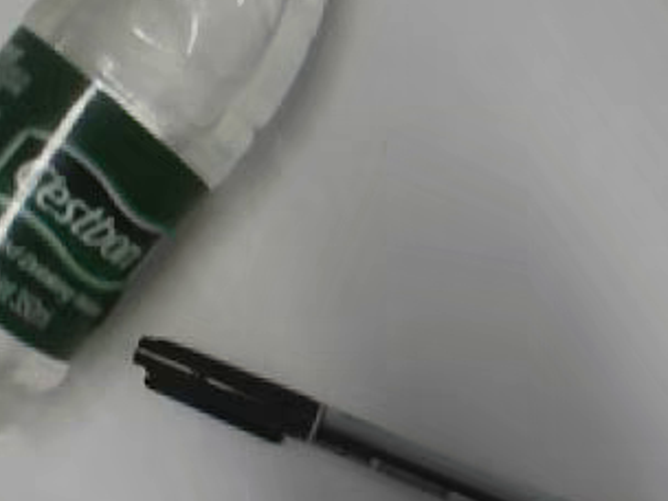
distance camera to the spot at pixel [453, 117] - 28.9 cm
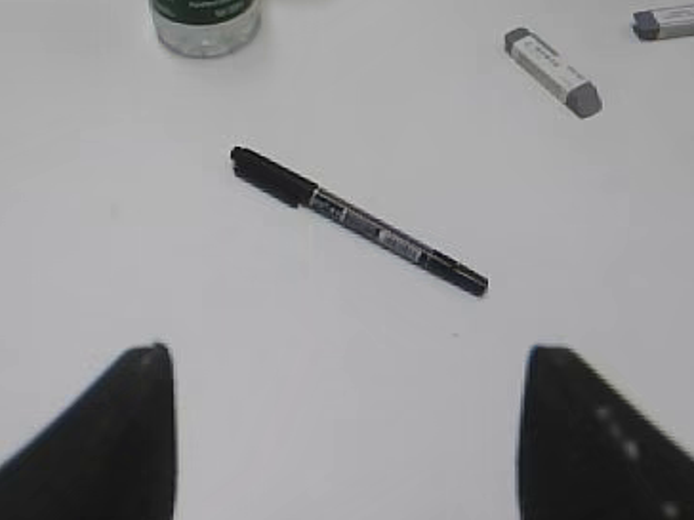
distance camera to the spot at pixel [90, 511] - 8.8 cm
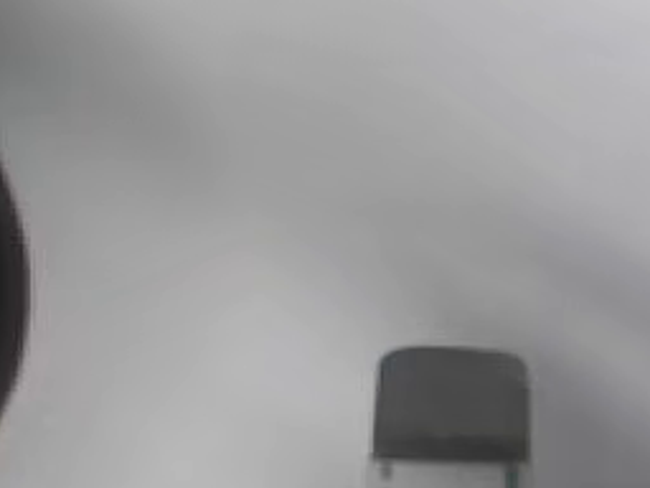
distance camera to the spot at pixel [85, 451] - 17.2 cm
